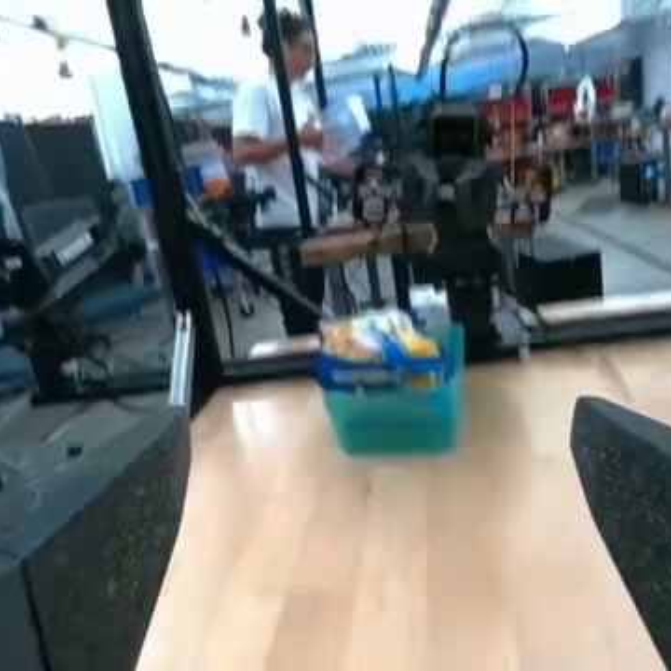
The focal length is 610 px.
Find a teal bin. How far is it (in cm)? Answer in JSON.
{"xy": [394, 420], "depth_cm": 55.9}
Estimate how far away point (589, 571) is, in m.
0.378
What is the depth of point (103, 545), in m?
0.077
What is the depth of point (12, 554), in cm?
6.1
